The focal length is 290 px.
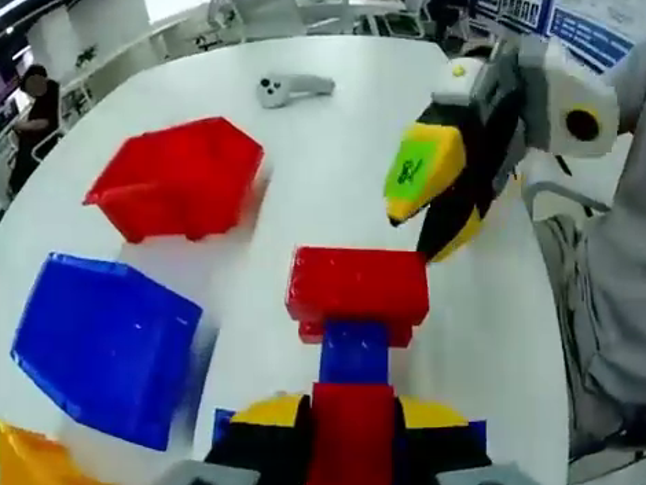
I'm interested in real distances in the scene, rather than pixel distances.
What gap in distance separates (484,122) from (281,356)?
0.20 meters

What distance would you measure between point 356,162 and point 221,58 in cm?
69.5

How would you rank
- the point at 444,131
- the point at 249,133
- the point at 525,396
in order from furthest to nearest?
the point at 249,133, the point at 525,396, the point at 444,131

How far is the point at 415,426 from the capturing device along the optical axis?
0.07 meters

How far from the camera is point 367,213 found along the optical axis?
0.28 meters

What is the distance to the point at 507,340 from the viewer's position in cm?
19.3

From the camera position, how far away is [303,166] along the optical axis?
33.4 cm

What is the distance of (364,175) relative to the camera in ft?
1.04

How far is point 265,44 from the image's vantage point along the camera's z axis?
0.75m

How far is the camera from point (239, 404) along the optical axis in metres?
0.18

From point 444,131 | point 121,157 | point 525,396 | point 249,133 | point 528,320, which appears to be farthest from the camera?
point 249,133

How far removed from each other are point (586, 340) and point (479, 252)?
21.5 cm

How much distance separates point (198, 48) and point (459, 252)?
4.52 m

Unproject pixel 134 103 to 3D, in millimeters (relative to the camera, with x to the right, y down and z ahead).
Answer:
(-519, -389, 602)

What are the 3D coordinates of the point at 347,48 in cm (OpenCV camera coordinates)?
(5.4, -51.9, 64.6)

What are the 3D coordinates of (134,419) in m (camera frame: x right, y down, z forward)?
(-0.129, 0.112, 0.135)

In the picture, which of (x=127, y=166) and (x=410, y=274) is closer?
(x=410, y=274)

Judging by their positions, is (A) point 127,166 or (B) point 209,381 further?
(A) point 127,166

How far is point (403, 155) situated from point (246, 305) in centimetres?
17.4

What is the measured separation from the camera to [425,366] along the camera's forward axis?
0.19 metres

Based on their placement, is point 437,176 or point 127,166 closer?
point 437,176

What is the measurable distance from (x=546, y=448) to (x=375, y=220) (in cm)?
26.2

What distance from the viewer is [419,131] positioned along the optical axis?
0.12 metres
